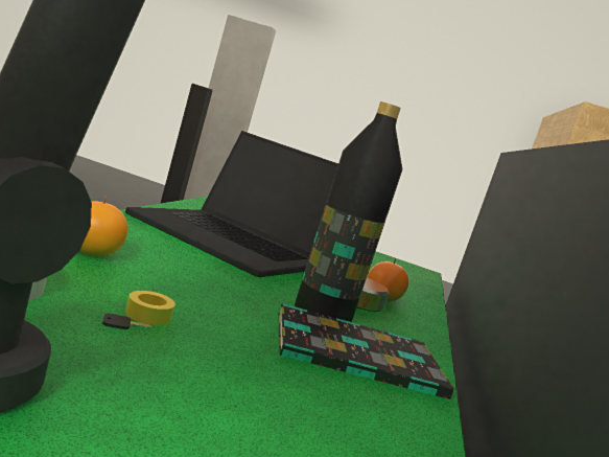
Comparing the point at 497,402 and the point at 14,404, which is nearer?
the point at 14,404

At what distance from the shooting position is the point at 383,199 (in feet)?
2.561

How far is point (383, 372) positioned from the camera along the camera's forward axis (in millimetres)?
658

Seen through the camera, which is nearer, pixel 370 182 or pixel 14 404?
pixel 14 404

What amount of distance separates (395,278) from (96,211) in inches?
19.43

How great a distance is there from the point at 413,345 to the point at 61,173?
1.751 ft

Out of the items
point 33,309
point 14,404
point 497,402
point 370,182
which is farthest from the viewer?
point 370,182

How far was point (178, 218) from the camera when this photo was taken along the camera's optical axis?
110.7 cm

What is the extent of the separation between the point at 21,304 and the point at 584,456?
1.324 ft

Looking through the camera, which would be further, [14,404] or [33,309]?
[33,309]

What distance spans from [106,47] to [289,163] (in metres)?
0.807

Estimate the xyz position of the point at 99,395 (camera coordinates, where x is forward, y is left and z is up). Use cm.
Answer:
(46.3, 16.3, -13.3)

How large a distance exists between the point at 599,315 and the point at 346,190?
396 mm

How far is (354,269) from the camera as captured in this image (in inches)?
31.21

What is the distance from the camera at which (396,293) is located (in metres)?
0.988

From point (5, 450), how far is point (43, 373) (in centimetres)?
7.1

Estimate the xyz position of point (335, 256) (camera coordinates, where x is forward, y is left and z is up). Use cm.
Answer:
(78.8, -4.3, -3.8)

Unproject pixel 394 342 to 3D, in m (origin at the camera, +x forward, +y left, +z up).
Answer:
(0.766, -0.120, -0.152)

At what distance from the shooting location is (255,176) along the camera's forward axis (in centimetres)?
122.2

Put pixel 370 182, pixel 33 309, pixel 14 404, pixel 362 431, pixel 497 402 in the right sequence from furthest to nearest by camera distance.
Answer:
pixel 370 182
pixel 497 402
pixel 33 309
pixel 362 431
pixel 14 404

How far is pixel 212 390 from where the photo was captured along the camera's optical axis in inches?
20.68

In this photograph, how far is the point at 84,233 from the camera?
42.0cm

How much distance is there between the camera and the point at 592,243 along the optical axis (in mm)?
512
